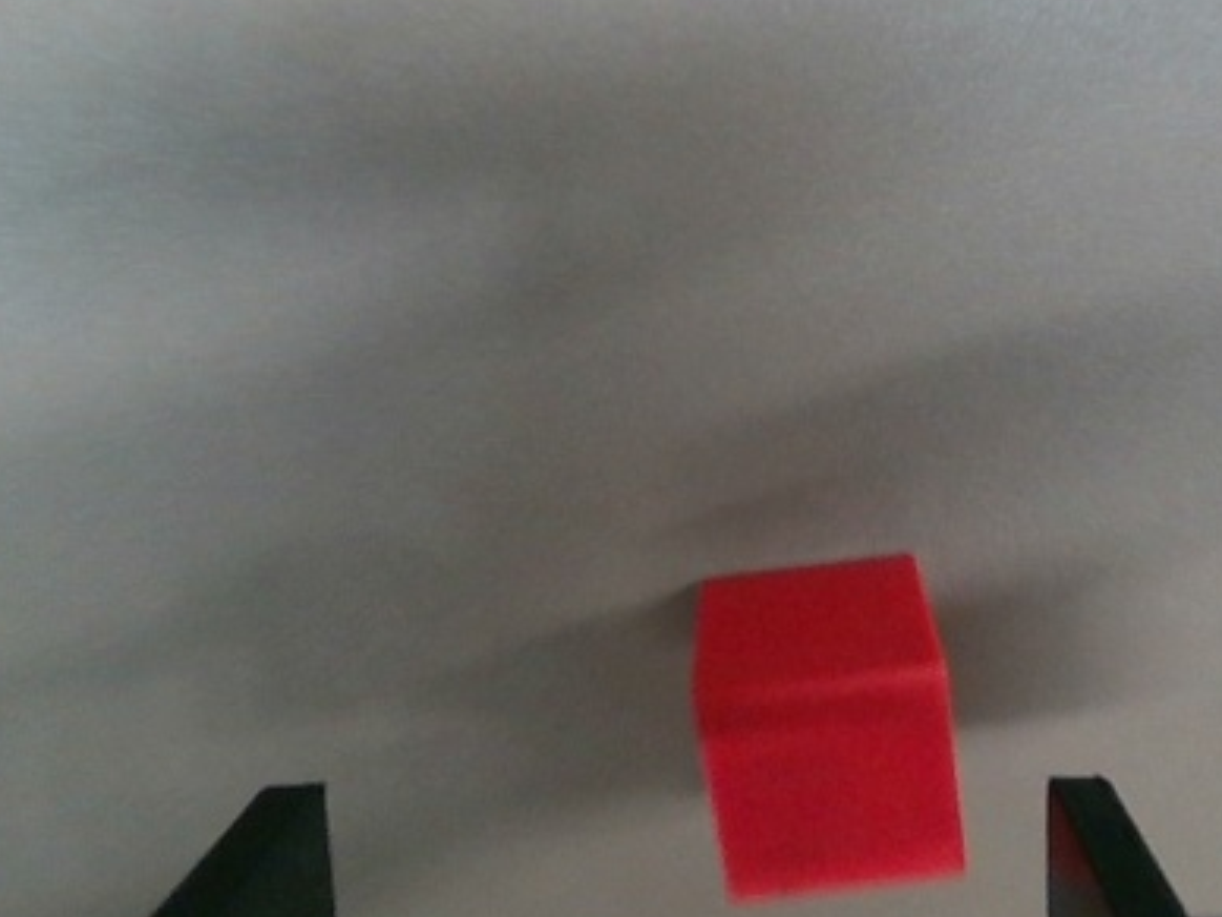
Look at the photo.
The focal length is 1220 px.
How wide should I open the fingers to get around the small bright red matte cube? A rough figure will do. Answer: 35 mm
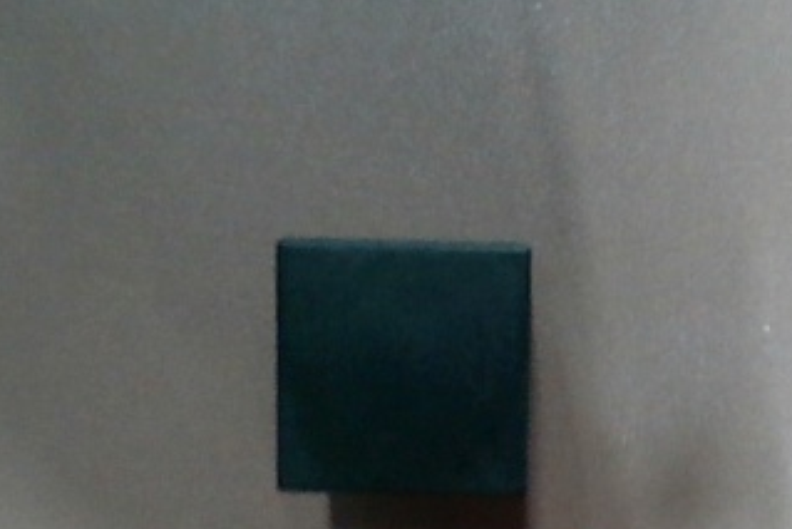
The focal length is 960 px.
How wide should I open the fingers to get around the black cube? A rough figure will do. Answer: 36 mm
